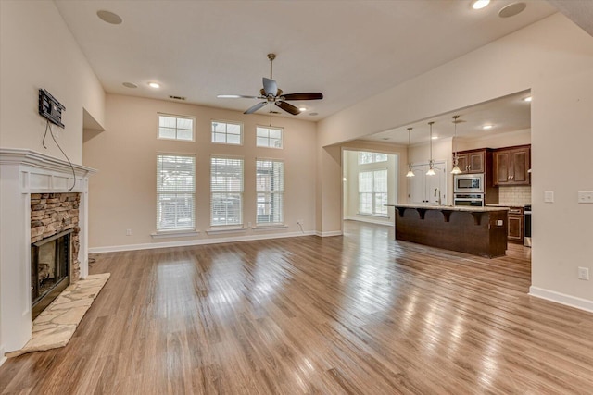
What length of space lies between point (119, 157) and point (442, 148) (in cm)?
885

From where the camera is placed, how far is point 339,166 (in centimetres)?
760

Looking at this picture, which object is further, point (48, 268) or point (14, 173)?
point (48, 268)

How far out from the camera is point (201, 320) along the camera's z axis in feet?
8.56

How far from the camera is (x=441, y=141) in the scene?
27.9ft

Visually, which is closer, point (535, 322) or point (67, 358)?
point (67, 358)

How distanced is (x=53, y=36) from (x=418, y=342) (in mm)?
4738

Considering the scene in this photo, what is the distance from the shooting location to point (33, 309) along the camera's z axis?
2.55m

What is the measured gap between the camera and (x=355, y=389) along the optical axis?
5.49ft

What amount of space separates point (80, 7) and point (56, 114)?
1.20 meters

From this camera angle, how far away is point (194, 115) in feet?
20.3

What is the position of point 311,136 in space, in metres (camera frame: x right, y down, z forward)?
(0.44, -1.74, 7.61)

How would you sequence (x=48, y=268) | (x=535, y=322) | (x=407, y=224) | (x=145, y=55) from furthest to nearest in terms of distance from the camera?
1. (x=407, y=224)
2. (x=145, y=55)
3. (x=48, y=268)
4. (x=535, y=322)

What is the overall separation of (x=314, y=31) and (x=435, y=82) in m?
2.15

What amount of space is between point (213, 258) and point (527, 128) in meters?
8.24

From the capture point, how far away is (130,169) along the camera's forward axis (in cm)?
560

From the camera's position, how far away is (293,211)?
291 inches

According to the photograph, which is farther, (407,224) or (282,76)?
(407,224)

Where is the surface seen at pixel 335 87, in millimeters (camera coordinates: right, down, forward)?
(748, -2095, 5078)

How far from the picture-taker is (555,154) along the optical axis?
2.99 meters

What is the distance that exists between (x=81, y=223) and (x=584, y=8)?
19.2 ft

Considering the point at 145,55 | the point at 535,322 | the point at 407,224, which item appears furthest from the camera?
the point at 407,224

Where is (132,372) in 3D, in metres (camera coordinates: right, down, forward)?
(-1.14, 1.21, 1.85)
